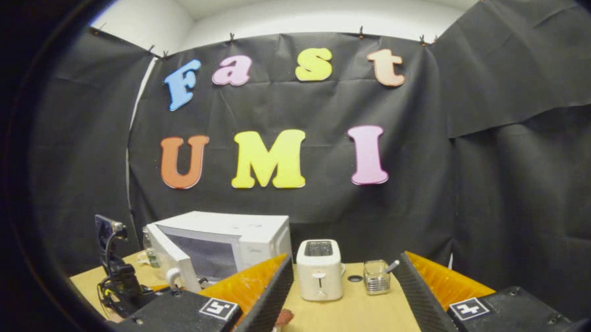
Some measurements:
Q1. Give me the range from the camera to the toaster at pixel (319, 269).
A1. Depth: 51.1 cm.

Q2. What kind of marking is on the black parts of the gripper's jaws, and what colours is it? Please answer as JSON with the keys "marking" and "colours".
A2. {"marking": "square fiducial-style tag", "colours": ["black", "white"]}

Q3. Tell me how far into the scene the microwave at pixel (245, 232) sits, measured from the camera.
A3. About 55.9 cm from the camera.

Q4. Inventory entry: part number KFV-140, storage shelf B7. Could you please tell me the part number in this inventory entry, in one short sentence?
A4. The part number is KFV-140.

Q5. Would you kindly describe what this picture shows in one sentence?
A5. A two-jawed gripper reaches towards a table with kitchen appliances on it, in front of a black backdrop decorated with colourful letters.

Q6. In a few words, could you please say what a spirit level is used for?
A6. Checking whether a surface is level.

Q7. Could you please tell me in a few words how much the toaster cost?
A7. Can't tell from the photo.

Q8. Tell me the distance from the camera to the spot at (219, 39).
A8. The depth is 109.5 cm.

